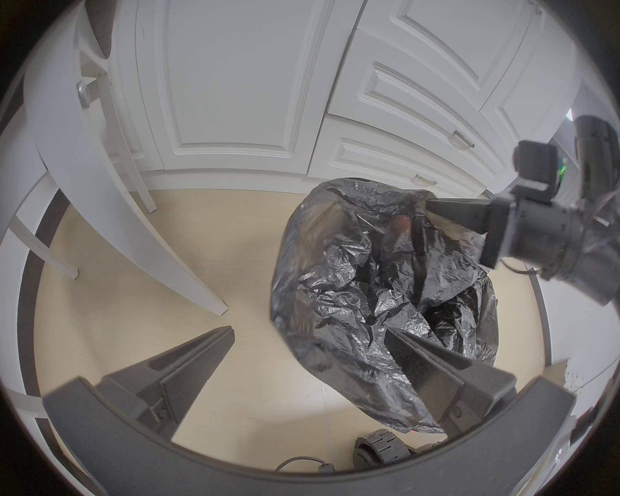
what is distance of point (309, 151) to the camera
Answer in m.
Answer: 0.380 m
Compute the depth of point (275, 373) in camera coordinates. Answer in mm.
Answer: 277 mm
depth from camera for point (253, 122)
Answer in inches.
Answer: 11.7 in
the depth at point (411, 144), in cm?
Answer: 36.2 cm
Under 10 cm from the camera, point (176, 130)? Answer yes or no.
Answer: no
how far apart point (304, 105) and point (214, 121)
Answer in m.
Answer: 0.194 m
